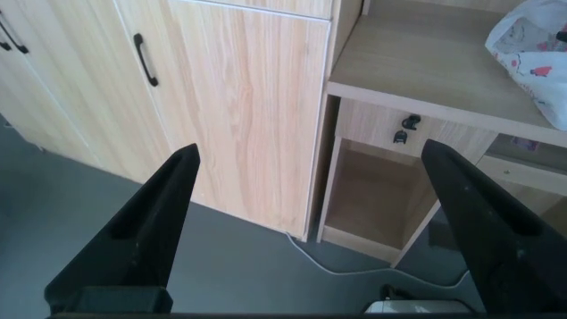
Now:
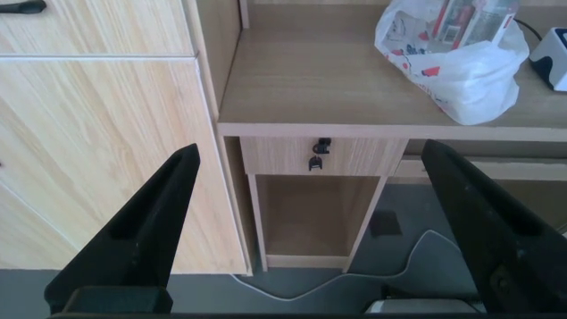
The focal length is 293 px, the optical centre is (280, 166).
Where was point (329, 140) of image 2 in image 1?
[419, 118]
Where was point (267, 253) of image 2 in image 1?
[325, 223]
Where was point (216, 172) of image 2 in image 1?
[312, 125]
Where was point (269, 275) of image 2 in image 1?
[320, 246]
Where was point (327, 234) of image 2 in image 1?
[385, 225]
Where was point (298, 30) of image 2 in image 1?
[412, 24]
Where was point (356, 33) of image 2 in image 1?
[469, 34]
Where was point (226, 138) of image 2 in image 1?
[329, 96]
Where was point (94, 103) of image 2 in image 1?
[240, 46]
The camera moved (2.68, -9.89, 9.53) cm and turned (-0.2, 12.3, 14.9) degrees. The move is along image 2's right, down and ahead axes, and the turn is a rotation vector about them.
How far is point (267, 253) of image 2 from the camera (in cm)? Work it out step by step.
In image 1: (325, 223)
Lens distortion: small
Corrected for the turn = (325, 223) rotated by (0.2, -12.3, -14.9) degrees = (275, 216)
Parallax in y = 216 - 253 = -37 px
Pixels from centre = 216 - 166 = 50 px
Depth = (focal length × move down - pixels from centre × move ahead) / parallax = (293 × (-9.89) - 50 × 9.53) / (-37) = (-2897.77 - 476.5) / (-37) = -3374.27 / (-37) = 91.2 cm
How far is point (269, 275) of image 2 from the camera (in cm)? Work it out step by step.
In image 1: (320, 246)
Lens distortion: small
Corrected for the turn = (320, 246) rotated by (0.2, -12.3, -14.9) degrees = (276, 239)
Parallax in y = 239 - 275 = -36 px
Pixels from centre = 239 - 166 = 73 px
Depth = (focal length × move down - pixels from centre × move ahead) / parallax = (293 × (-9.89) - 73 × 9.53) / (-36) = (-2897.77 - 695.69) / (-36) = -3593.46 / (-36) = 99.8 cm
